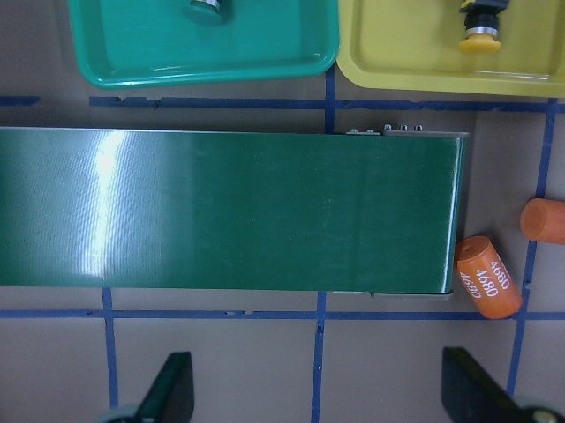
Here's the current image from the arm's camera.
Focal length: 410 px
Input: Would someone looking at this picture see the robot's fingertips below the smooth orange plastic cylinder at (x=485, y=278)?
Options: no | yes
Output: yes
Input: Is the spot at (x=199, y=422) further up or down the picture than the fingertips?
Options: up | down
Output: down
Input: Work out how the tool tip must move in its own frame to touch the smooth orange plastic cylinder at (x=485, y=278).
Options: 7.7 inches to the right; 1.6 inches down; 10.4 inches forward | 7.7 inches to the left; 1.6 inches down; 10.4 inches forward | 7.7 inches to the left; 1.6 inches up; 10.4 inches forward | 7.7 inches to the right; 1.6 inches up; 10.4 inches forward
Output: 7.7 inches to the right; 1.6 inches down; 10.4 inches forward
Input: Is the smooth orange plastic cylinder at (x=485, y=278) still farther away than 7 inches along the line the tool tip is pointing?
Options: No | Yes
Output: Yes
